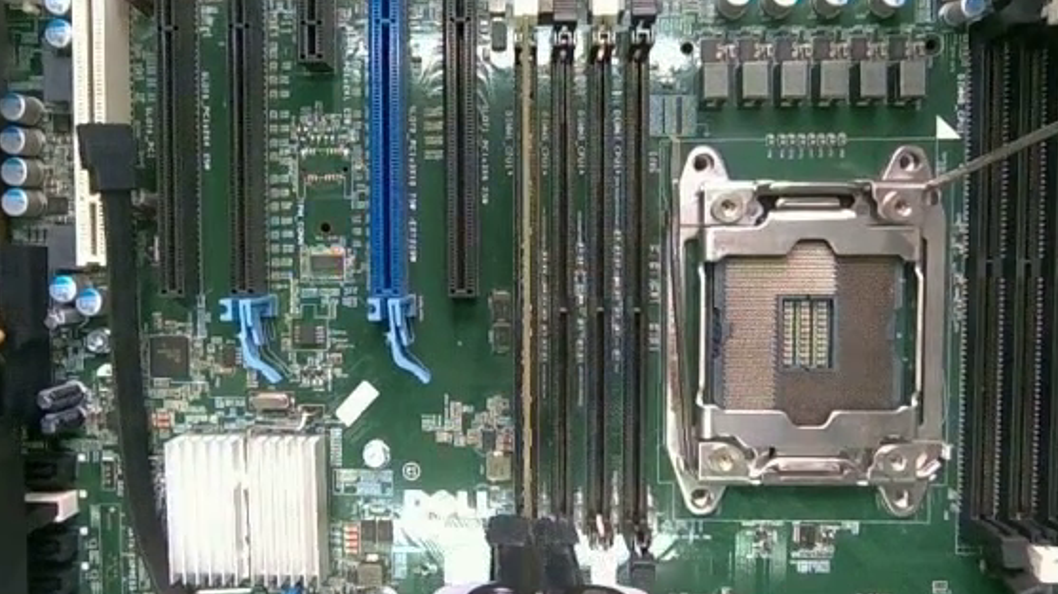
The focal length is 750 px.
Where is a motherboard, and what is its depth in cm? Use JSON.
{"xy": [547, 129], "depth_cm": 21.0}
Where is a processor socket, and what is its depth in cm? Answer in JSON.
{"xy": [806, 325], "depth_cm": 20.7}
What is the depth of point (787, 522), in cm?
21.2
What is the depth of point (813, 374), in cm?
20.7
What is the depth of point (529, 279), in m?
0.21
